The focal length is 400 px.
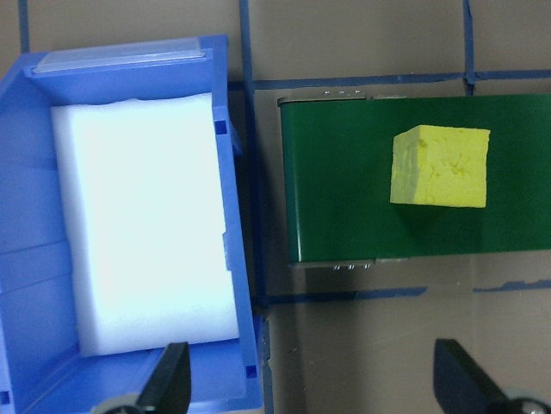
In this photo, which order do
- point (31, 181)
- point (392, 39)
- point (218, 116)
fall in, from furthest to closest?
1. point (392, 39)
2. point (31, 181)
3. point (218, 116)

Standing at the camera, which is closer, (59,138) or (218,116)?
(218,116)

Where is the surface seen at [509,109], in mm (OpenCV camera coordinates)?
(213, -90, 367)

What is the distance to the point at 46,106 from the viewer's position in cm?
39.3

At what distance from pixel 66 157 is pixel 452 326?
0.448m

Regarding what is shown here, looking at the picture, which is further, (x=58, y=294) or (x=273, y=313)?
(x=273, y=313)

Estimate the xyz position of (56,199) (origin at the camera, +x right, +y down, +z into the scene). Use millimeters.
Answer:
(-220, -8, 393)

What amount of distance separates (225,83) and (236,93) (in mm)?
107

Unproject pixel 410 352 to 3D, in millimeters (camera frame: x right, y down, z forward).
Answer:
(147, 162, 446)

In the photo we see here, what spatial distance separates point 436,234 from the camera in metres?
0.367

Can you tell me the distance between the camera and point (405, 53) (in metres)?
0.435

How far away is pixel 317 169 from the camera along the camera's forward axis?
0.365 metres

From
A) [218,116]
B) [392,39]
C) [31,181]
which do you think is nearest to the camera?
[218,116]

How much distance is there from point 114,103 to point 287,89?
18.0cm

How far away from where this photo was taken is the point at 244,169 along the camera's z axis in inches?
17.23

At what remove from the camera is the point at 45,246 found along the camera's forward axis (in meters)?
0.365

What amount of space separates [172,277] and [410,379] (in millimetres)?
286

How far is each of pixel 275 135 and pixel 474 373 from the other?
13.75 inches

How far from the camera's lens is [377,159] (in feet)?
1.199

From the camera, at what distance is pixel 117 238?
401mm

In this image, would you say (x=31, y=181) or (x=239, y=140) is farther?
(x=239, y=140)

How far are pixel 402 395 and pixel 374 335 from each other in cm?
7.6

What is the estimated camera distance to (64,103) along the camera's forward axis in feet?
1.309
